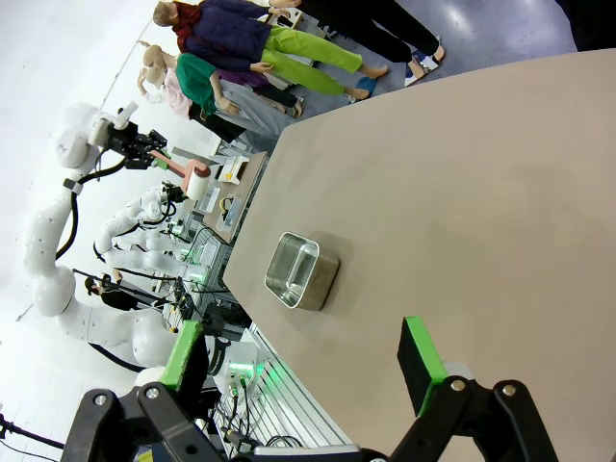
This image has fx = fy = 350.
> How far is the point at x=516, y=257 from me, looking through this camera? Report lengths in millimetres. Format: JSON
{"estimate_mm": 335}
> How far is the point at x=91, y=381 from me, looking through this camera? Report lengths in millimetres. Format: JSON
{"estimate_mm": 3117}
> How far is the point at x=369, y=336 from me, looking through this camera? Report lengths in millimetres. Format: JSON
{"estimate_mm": 492}
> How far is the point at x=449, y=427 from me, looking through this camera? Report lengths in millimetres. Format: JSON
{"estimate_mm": 83}
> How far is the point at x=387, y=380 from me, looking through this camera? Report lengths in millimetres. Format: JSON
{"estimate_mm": 428}
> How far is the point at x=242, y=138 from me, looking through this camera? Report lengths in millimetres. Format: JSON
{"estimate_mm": 3178}
